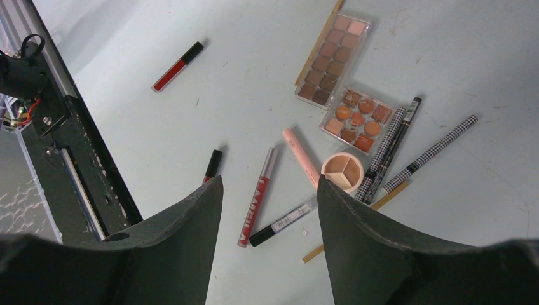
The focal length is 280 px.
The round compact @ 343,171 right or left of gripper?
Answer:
right
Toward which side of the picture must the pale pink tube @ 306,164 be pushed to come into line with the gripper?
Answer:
left
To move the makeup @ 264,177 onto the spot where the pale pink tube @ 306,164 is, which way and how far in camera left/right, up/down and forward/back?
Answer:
right: 5.2cm, up: 1.7cm and back: 0.9cm
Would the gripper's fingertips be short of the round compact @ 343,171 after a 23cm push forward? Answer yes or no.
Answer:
no
